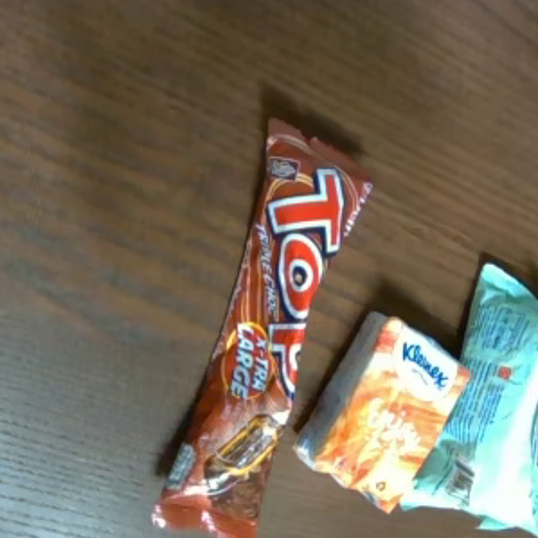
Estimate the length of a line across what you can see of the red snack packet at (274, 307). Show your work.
Physical size ≈ 16.9 cm
Edges: (207, 531), (323, 145)
Apparent size = sqrt((323 - 207)^2 + (531 - 145)^2) = 403 px
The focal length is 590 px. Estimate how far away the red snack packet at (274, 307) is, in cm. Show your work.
Distance = focal length * physical size / apparent size = 590 * 16.9 / 403 = 24.7 cm
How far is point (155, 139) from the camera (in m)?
0.24
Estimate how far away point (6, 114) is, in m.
0.22
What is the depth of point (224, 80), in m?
0.24
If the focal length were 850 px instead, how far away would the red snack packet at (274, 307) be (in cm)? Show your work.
Distance = focal length * physical size / apparent size = 850 * 16.9 / 403 = 35.6 cm
